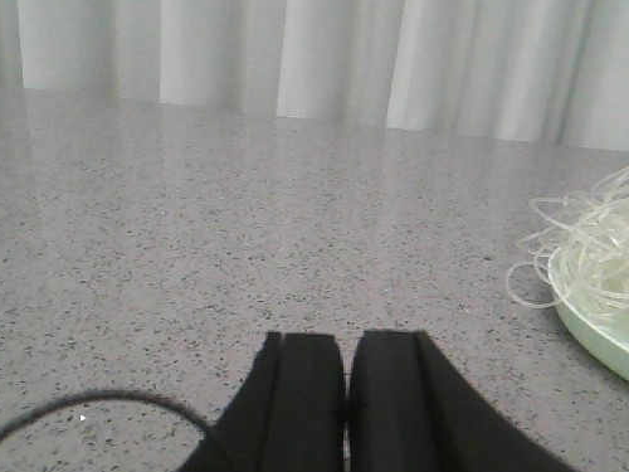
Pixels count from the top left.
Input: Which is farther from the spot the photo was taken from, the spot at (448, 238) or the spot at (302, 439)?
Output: the spot at (448, 238)
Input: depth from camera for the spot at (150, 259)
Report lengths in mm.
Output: about 352 mm
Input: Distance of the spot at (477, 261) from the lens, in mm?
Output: about 384 mm
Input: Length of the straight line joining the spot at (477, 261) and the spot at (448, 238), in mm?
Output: about 34 mm
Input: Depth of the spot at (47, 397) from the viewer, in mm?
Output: about 240 mm
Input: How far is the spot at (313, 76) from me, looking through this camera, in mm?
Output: about 700 mm
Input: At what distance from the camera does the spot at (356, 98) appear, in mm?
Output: about 733 mm
